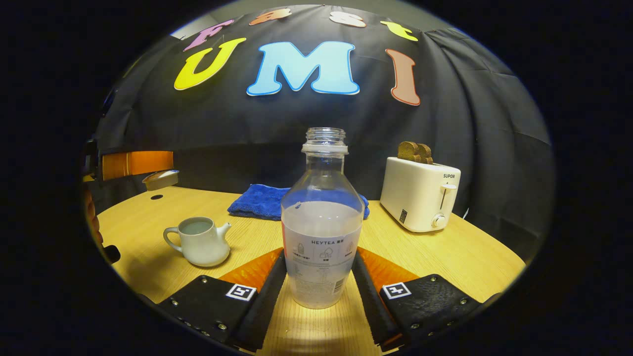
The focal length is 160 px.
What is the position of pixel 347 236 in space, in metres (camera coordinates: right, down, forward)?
(0.019, 0.040, 0.096)

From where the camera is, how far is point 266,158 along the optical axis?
0.451 meters

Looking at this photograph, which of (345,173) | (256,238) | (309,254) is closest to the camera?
(309,254)

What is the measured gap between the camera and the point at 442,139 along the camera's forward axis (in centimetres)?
45.8

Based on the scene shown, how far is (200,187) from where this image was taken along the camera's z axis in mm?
476

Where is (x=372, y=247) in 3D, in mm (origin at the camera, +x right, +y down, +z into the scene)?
(98, 134, 251)

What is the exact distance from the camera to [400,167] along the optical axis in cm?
33.6

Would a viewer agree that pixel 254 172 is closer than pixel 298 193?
No

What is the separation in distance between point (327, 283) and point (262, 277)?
1.99 inches

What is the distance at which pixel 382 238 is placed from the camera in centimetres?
27.8

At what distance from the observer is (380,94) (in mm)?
410

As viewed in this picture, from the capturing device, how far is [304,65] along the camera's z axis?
1.204 feet

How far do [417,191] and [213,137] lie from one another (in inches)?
23.02

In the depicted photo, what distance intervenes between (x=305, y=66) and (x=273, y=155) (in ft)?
1.147

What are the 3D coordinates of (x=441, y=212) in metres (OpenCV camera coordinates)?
(0.262, 0.073, 0.250)

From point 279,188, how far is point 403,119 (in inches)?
19.28

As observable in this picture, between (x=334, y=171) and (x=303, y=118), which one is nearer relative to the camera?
(x=334, y=171)

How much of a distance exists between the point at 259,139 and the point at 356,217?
0.420 meters

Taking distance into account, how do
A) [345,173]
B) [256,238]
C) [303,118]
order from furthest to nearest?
1. [345,173]
2. [303,118]
3. [256,238]

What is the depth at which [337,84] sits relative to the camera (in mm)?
394

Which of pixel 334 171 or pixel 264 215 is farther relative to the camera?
pixel 264 215

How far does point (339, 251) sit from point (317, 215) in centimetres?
3.2

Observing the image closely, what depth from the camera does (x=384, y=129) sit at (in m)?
0.444
